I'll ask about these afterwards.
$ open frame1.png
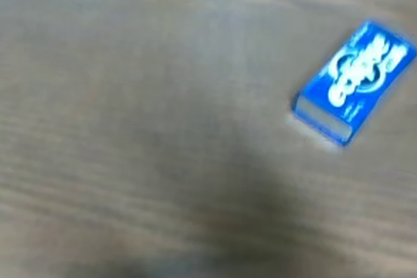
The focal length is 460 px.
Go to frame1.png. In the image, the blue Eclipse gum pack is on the right.
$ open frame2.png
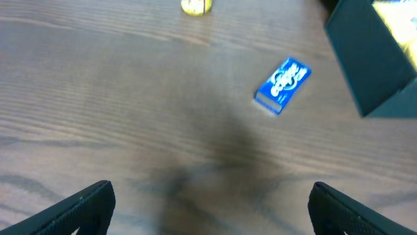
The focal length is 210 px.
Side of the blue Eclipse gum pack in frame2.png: right.
